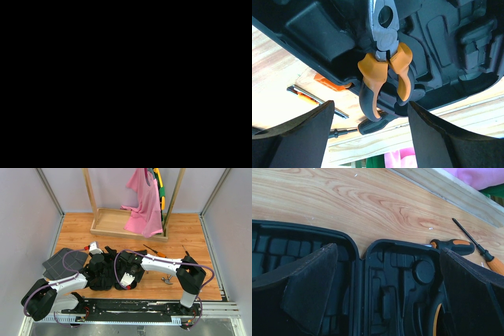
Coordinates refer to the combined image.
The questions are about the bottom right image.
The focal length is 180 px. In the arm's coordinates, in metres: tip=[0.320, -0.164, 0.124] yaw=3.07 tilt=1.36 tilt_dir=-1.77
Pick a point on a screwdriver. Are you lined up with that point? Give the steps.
Screwdriver: at (491, 263)
Spot straight below the gripper: (351, 269)
Offset right in the image ≈ 0.311 m
Offset up in the image ≈ 0.059 m
Image right, in the arm's axes = (cos(yaw), sin(yaw)) = (cos(3.07), sin(3.07)) = (-0.997, 0.072)
Image up, in the arm's axes = (-sin(yaw), cos(yaw)) = (-0.072, -0.997)
Move = offset right · image right + offset up · image up = 0.311 · (-0.997, 0.072) + 0.059 · (-0.072, -0.997) = (-0.314, -0.036) m
Target = tip + move = (0.320, -0.164) + (-0.314, -0.036) = (0.006, -0.200) m
Length of the move = √((-0.314)² + (-0.036)²) = 0.316 m
Lined up (within 0.02 m)? 0.316 ≥ 0.02, so no
